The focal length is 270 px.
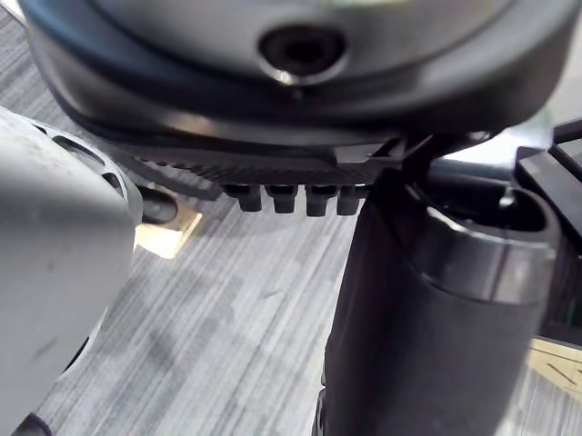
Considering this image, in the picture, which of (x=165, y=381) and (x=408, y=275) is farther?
(x=165, y=381)

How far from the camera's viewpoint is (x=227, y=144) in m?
0.055

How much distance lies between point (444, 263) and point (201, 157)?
56mm

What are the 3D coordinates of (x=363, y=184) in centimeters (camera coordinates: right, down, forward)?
(2.1, -1.7, 9.5)

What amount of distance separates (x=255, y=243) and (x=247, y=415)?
390 millimetres

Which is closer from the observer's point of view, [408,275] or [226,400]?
[408,275]

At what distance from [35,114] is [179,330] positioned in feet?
1.710

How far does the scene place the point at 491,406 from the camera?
0.049m

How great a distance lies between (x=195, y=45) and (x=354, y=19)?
0.024 m

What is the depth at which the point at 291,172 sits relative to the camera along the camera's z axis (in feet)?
0.248

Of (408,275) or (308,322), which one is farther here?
(308,322)

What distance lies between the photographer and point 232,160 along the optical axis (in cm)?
6.5

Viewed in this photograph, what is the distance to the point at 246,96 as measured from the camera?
0.149 ft

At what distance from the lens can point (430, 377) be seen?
48 millimetres

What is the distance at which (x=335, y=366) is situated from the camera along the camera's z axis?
66mm

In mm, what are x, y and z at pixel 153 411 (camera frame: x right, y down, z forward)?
(-308, 365, 558)

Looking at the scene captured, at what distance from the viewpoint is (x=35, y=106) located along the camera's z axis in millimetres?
527

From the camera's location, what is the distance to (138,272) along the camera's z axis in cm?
56.1

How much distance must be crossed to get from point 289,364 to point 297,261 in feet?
0.822

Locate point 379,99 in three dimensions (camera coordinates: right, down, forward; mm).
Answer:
(12, -22, 43)
